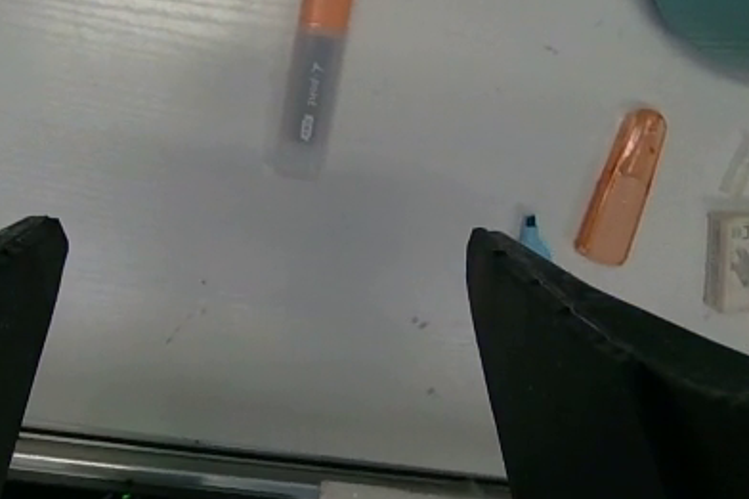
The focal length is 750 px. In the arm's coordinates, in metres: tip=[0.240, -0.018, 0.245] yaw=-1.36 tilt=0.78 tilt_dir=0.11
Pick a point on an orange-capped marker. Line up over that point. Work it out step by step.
Orange-capped marker: pixel (316, 54)
Spot straight below the gripper: (237, 139)
Error right in the image ≈ 0.039 m
Error up in the image ≈ 0.043 m
Image right, in the arm's axes = (cos(yaw), sin(yaw)) = (cos(-1.36), sin(-1.36)) = (0.209, -0.978)
Image up, in the arm's axes = (-sin(yaw), cos(yaw)) = (0.978, 0.209)
Move = error right × image right + error up × image up = 0.039 × (0.209, -0.978) + 0.043 × (0.978, 0.209) = (0.050, -0.029) m
Target = tip + move = (0.240, -0.018) + (0.050, -0.029) = (0.290, -0.047) m
Length of the move = √(0.050² + (-0.029)²) = 0.058 m
Already lined up (within 0.02 m)? 0.058 ≥ 0.02, so no
